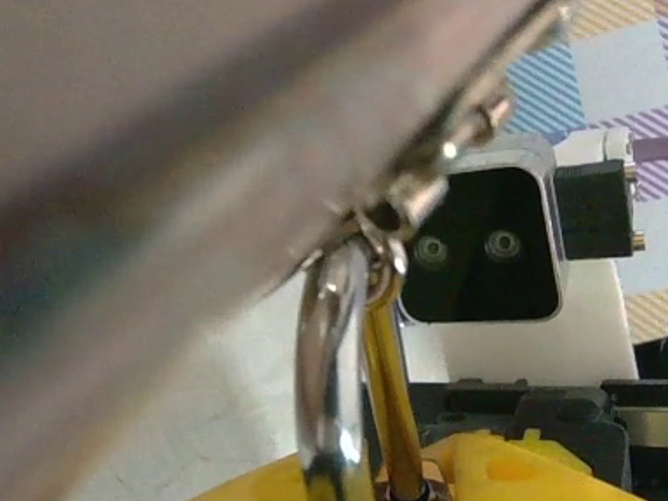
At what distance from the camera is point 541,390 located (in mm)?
169

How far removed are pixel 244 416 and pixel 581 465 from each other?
219 millimetres

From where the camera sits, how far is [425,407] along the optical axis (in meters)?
0.18

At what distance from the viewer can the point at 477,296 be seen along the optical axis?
17.0 centimetres

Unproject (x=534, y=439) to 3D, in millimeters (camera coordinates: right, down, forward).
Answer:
(44, 41, 148)

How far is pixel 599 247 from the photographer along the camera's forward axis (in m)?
0.16

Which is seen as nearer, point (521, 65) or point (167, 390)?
point (167, 390)

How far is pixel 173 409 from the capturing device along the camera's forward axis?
28.8cm

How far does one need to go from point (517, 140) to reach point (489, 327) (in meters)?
0.05

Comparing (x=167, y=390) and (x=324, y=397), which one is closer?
(x=324, y=397)

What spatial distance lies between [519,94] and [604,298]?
0.56 m

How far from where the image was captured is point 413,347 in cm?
55.5

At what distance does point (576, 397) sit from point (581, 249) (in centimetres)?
3.6

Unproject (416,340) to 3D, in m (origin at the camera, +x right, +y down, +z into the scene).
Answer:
(0.069, 0.073, 0.564)

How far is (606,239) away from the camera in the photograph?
161mm

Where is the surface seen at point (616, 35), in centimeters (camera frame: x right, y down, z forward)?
(28.4, -21.6, 65.2)

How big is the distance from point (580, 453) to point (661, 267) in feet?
1.85

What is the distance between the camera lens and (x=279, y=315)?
0.38 m

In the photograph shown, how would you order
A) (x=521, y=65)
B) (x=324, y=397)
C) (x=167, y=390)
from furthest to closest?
(x=521, y=65), (x=167, y=390), (x=324, y=397)

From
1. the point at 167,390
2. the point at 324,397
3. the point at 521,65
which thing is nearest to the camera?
the point at 324,397

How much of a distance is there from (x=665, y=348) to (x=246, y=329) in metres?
0.20

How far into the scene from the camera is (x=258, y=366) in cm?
35.0
